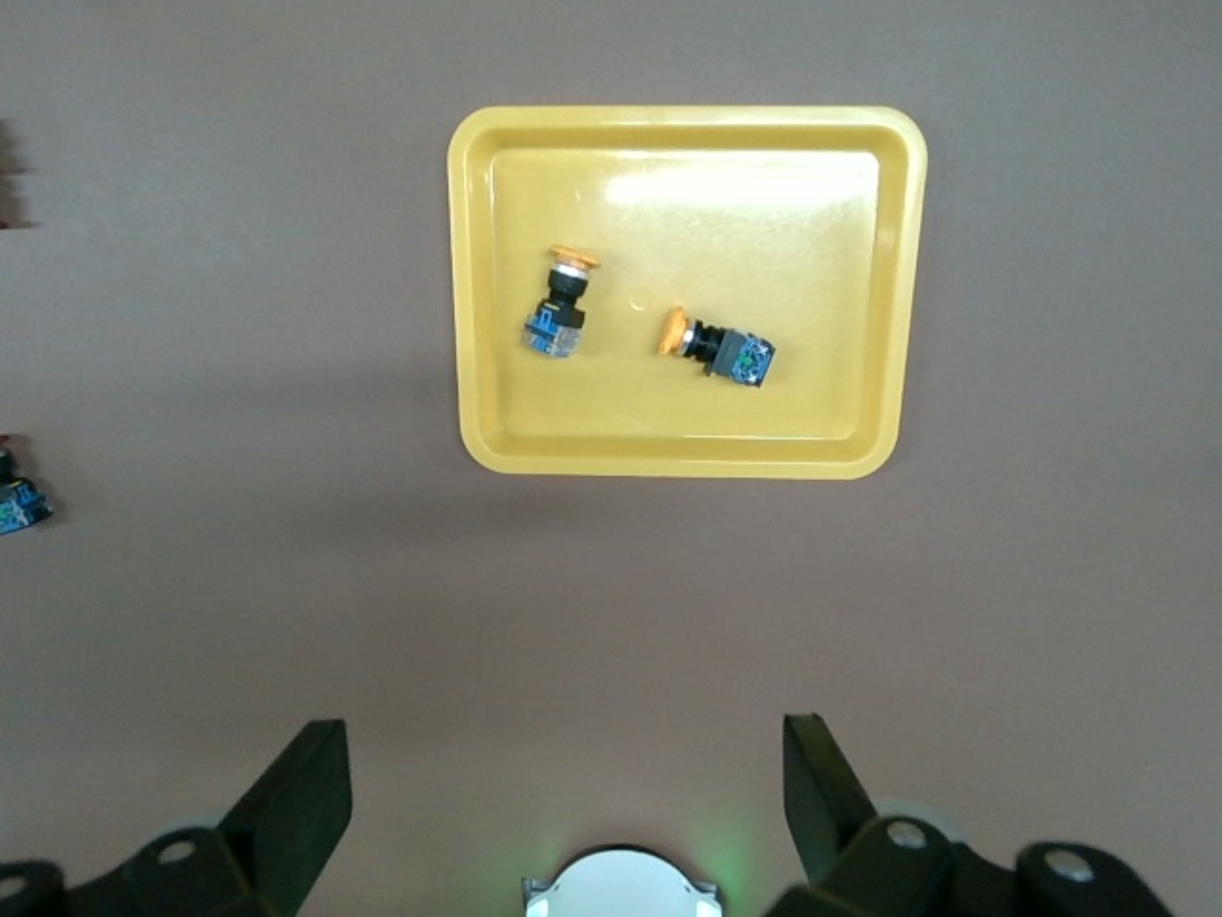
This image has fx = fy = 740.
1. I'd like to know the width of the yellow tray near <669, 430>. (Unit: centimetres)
roughly 32.9 centimetres
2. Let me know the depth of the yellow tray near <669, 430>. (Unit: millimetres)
Estimated at 587 millimetres.
